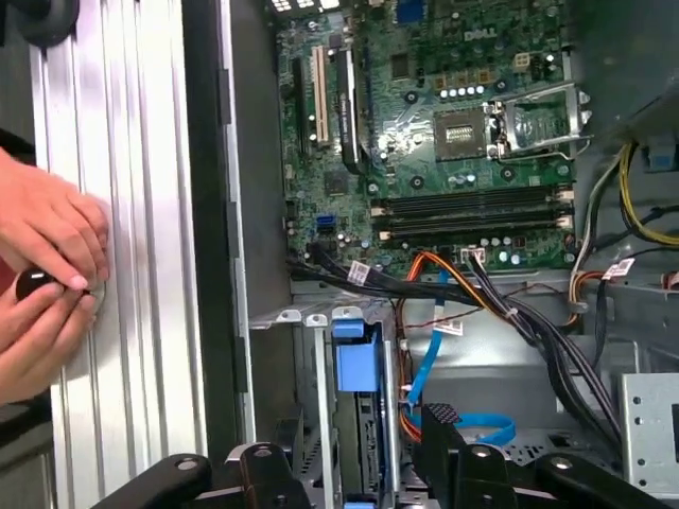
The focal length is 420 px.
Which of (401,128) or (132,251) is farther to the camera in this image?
(132,251)

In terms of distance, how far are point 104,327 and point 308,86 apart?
12.98 inches

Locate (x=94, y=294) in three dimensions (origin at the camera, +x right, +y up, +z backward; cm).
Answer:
(-25.3, -3.7, -43.6)

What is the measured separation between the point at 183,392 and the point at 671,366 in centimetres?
40.5

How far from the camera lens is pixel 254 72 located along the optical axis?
0.30m

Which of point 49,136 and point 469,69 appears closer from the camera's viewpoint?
point 469,69

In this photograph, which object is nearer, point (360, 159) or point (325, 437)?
point (325, 437)

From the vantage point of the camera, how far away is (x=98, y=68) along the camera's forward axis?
45.4 cm

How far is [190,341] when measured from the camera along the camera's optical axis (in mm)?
432

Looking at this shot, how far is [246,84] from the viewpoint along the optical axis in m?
0.28

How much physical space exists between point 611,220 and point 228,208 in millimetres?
307

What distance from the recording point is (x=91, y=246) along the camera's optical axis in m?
0.42

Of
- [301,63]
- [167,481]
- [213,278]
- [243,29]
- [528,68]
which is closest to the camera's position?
[167,481]

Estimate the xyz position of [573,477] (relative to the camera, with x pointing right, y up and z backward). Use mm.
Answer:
(56, -52, -99)

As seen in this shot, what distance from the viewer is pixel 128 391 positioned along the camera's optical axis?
446mm

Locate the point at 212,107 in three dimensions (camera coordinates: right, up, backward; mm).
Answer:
(-70, 85, -235)

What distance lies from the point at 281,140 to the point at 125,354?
0.28m

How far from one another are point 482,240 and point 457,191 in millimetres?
48

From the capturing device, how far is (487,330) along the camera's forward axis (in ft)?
1.22

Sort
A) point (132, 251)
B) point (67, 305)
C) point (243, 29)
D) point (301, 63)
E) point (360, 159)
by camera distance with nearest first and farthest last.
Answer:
point (243, 29)
point (360, 159)
point (301, 63)
point (67, 305)
point (132, 251)

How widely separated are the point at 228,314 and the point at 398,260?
0.18 m

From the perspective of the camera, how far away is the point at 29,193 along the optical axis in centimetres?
41.0

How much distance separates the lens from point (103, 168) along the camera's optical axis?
452mm
